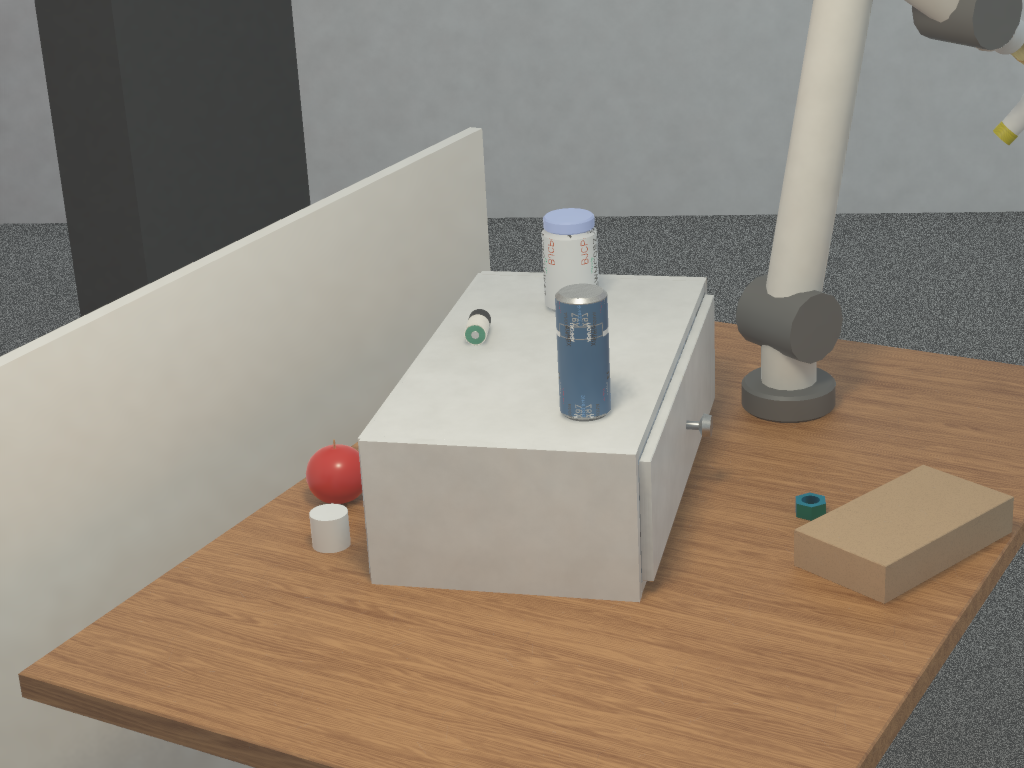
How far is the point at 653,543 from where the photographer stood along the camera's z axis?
192.7cm

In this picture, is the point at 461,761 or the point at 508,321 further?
the point at 508,321

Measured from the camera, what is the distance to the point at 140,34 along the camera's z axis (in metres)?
3.007

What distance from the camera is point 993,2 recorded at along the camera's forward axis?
7.370 ft

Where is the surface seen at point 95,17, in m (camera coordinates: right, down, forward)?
(-0.650, -0.572, 2.964)

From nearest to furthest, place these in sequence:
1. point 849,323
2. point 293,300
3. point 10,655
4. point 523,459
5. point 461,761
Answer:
point 461,761
point 523,459
point 10,655
point 293,300
point 849,323

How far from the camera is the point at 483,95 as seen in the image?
16.772 feet

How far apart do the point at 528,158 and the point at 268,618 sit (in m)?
3.351

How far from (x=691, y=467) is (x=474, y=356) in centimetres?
28.4

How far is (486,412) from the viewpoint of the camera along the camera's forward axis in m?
1.983

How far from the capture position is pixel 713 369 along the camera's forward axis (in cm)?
234.4

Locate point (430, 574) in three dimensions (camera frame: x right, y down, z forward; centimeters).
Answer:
(-8.5, 19.8, 197.4)

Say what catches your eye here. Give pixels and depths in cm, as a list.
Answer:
- cylinder [330, 528]: 205.3 cm
- battery [477, 327]: 215.3 cm

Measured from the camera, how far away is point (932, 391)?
7.836ft

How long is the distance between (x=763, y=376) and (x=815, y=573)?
0.434 metres

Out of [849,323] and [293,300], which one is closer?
[293,300]

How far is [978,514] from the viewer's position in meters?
1.977

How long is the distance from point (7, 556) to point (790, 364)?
94.6cm
